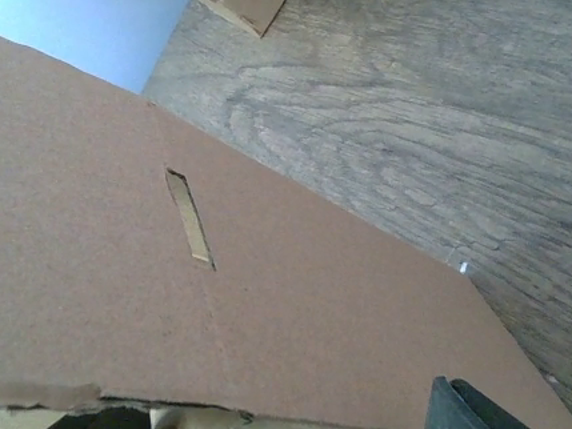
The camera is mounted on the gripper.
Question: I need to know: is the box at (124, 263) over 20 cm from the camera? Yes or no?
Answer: no

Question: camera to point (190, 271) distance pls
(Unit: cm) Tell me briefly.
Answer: The range from the camera to point (190, 271) is 10 cm.

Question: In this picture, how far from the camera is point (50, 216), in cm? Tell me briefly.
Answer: Point (50, 216) lies at roughly 8 cm from the camera.

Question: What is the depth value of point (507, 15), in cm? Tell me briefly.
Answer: Point (507, 15) appears at a camera distance of 29 cm.

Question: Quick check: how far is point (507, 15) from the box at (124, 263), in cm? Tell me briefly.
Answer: The actual distance between point (507, 15) and the box at (124, 263) is close to 28 cm.

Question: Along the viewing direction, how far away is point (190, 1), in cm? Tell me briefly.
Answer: In camera coordinates, point (190, 1) has a depth of 62 cm.

